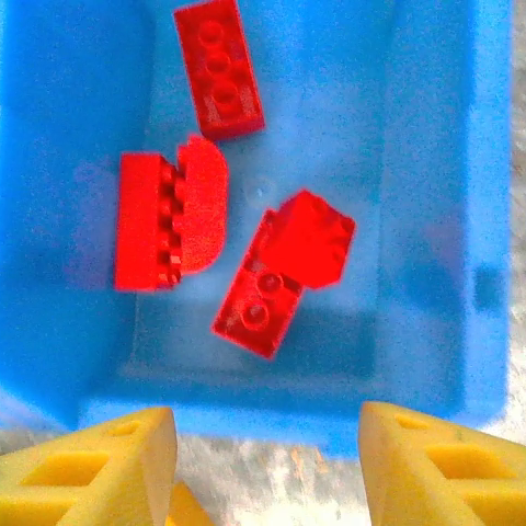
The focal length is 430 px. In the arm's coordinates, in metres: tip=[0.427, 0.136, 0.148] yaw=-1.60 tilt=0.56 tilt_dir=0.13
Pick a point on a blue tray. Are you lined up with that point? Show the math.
Blue tray: at (437, 164)
Going straight down, the gripper lands at: (290, 360)
Error right in the picture ~ 0.052 m
Error up in the picture ~ 0.070 m
Picture right, in the arm's axes = (cos(yaw), sin(yaw)) = (cos(-1.60), sin(-1.60)) = (-0.029, -1.000)
Picture up, in the arm's axes = (-sin(yaw), cos(yaw)) = (1.000, -0.029)
Move = error right * picture right + error up * picture up = 0.052 * (-0.029, -1.000) + 0.070 * (1.000, -0.029) = (0.068, -0.054) m
Target = tip + move = (0.427, 0.136) + (0.068, -0.054) = (0.495, 0.082) m
Distance to move = sqrt(0.068**2 + (-0.054)**2) = 0.087 m
Lined up (within 0.02 m)? 0.087 >= 0.02, so no
